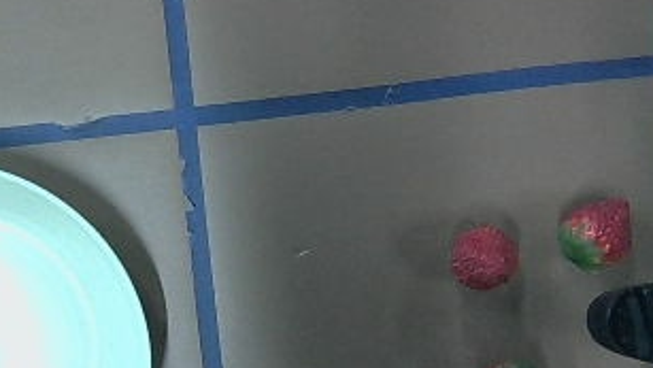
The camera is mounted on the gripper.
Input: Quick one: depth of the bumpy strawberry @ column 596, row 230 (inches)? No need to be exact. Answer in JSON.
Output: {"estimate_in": 18}
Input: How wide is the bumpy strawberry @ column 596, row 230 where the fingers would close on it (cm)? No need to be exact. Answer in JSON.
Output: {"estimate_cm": 3}
